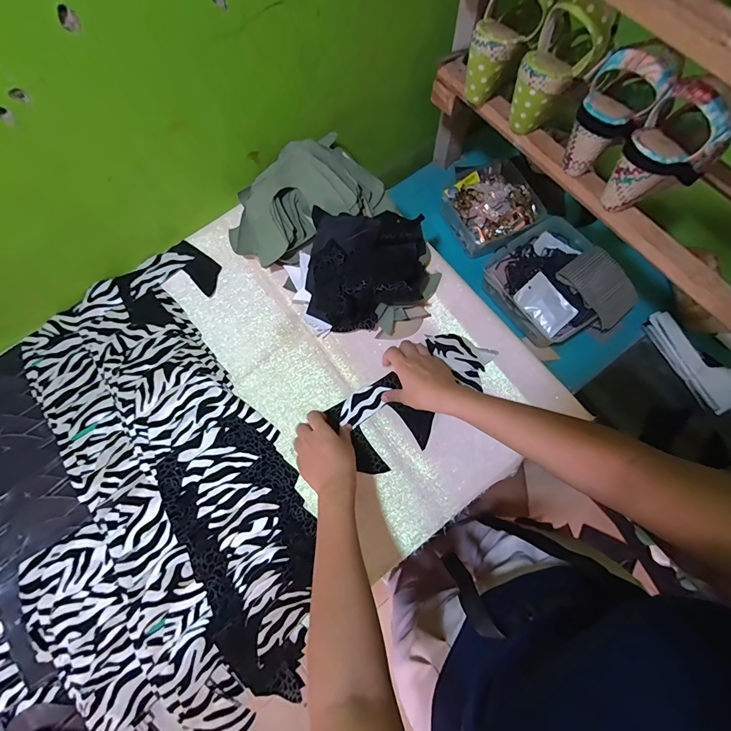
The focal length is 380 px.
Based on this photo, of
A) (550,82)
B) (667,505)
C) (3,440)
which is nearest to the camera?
(667,505)

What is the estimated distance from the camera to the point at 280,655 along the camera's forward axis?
0.462m

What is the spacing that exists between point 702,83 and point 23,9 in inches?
25.68

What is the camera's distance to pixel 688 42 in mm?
338

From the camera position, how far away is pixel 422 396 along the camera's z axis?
1.572ft

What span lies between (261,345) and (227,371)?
6.5 cm

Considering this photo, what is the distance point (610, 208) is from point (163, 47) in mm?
580

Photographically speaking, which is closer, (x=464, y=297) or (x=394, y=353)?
(x=394, y=353)

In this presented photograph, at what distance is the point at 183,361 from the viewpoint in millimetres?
572

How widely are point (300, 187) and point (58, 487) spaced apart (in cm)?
55.6

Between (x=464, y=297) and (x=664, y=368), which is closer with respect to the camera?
(x=464, y=297)

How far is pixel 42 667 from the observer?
457mm

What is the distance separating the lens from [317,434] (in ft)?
1.584

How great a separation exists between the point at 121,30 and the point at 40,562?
24.93 inches

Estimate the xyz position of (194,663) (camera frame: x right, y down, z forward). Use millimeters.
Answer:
(-207, 359, 453)

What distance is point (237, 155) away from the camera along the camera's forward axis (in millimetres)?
584

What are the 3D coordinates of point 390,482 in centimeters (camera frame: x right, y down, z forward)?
(3.5, 16.4, 52.7)

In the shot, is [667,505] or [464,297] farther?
[464,297]

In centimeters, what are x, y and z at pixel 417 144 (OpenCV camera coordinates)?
(11.3, -47.8, 81.4)

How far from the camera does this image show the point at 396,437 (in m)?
0.545

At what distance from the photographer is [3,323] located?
22.60 inches

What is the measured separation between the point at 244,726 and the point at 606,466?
0.512 meters

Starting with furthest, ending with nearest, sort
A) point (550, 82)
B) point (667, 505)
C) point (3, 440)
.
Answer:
point (3, 440), point (550, 82), point (667, 505)
